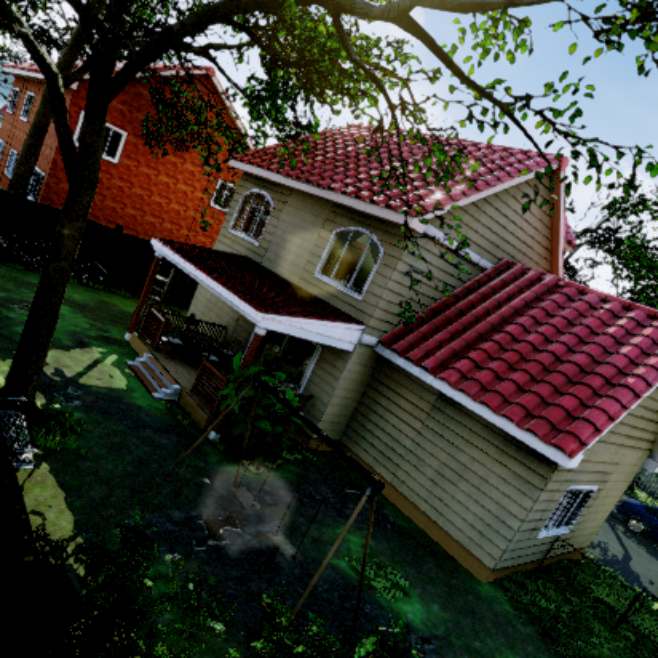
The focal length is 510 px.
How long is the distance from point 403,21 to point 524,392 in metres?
7.73

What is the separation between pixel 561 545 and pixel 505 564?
7.09 feet

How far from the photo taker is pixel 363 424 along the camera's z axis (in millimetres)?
13564

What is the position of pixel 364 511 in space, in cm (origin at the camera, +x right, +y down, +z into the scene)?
(78, 413, 1131)

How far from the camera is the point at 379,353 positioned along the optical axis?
13.5m

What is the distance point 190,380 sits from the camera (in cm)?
1309

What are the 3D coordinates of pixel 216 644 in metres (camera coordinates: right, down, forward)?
(-1.37, 3.83, 5.84)

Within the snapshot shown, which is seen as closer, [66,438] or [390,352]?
[66,438]

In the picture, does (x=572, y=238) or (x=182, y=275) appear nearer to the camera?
(x=572, y=238)

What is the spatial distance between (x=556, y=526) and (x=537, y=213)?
28.1ft

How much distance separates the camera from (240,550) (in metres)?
7.90

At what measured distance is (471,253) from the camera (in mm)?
14165

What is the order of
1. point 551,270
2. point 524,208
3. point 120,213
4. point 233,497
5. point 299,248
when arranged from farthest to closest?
point 120,213, point 551,270, point 299,248, point 233,497, point 524,208

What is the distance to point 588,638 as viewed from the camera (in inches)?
412

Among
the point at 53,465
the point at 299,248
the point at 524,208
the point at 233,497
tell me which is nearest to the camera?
the point at 524,208

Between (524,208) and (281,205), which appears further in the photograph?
(281,205)

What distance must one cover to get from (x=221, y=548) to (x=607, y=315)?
33.4 ft

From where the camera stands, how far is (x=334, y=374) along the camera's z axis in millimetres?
13154

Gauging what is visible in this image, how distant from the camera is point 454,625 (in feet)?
28.3

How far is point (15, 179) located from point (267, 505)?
1642 centimetres

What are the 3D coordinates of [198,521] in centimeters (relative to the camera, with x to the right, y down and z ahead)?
(-218, 321, 813)

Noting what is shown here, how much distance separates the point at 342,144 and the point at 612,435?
38.5 ft

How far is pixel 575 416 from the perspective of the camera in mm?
10367
